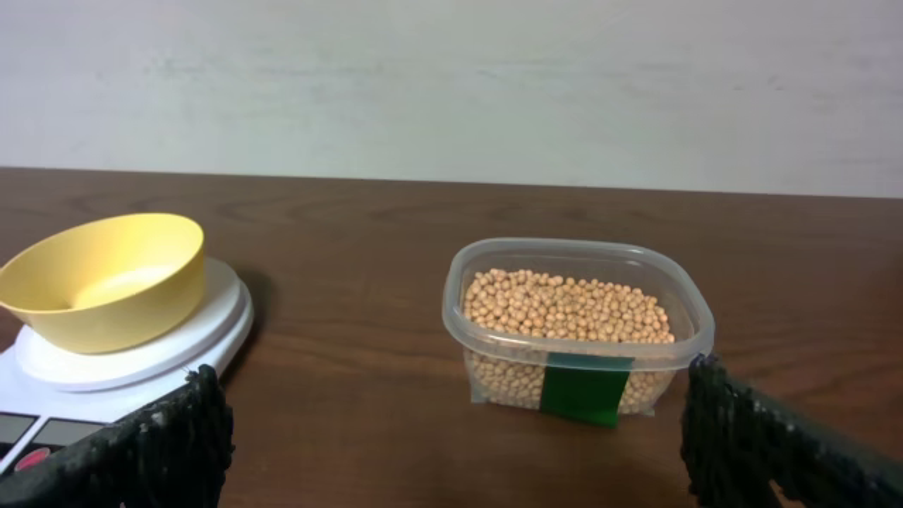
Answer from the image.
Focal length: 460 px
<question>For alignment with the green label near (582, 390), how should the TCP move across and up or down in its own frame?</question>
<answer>Right 7.9 cm, then down 11.5 cm.</answer>
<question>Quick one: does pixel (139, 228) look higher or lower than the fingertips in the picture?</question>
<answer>Higher.</answer>
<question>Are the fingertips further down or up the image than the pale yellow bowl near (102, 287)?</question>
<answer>Down.</answer>
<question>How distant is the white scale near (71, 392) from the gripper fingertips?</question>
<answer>About 30.8 cm.</answer>
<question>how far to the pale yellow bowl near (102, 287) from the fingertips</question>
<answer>About 35.1 cm.</answer>
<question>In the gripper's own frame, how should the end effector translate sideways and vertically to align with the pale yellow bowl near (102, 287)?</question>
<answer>Left 25.7 cm, then down 9.2 cm.</answer>
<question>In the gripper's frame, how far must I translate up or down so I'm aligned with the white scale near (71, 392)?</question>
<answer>Down 12.8 cm.</answer>
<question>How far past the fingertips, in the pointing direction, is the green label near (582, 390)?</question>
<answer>About 14.1 cm.</answer>
